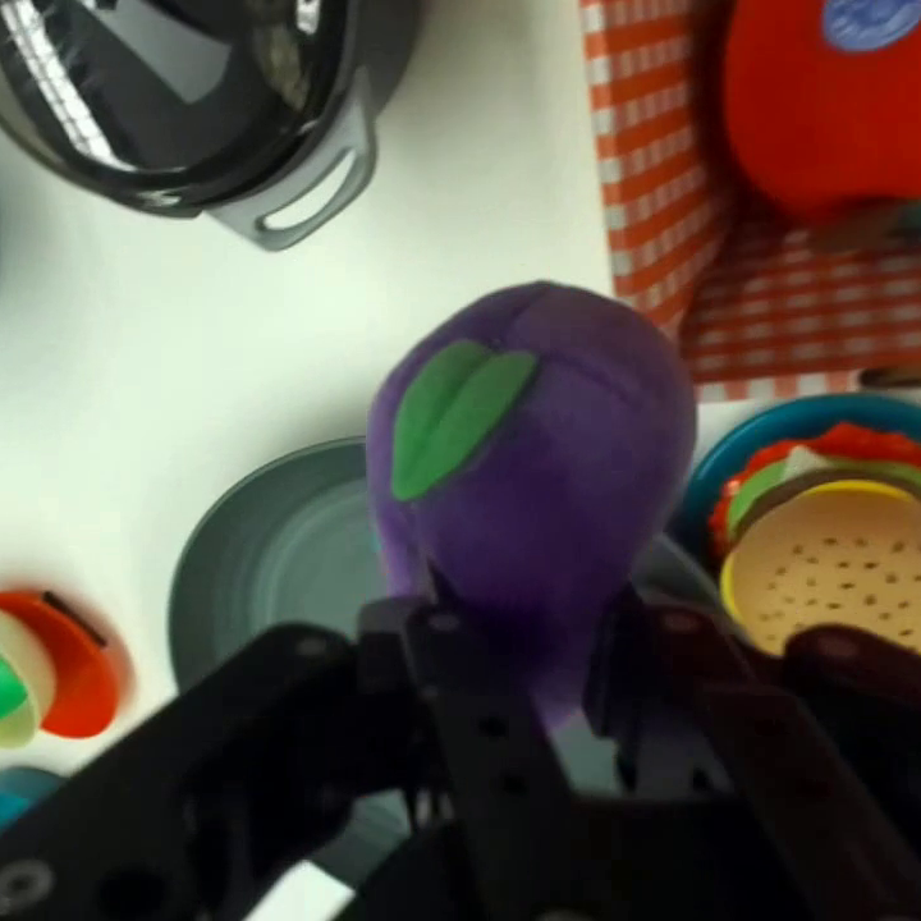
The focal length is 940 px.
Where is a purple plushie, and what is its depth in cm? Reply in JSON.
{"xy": [557, 435], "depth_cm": 12.9}
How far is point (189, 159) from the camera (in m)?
0.263
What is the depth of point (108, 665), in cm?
49.8
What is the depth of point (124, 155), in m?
0.266
